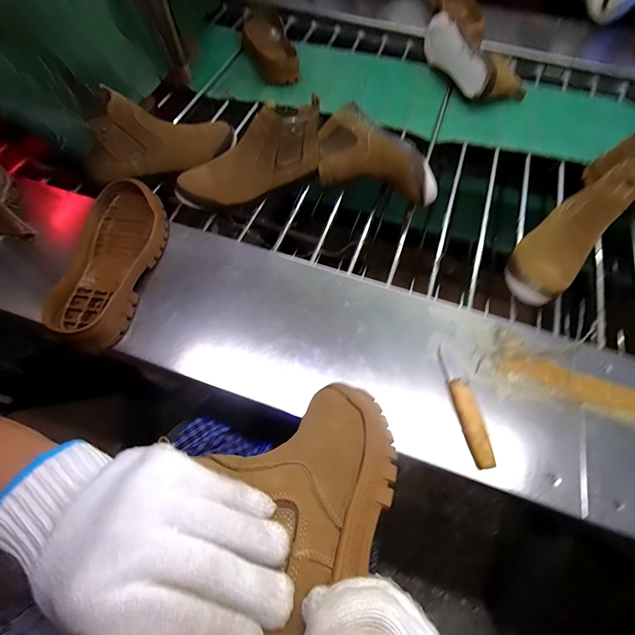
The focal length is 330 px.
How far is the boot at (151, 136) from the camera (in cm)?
66.8
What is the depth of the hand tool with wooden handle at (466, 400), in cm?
43.9
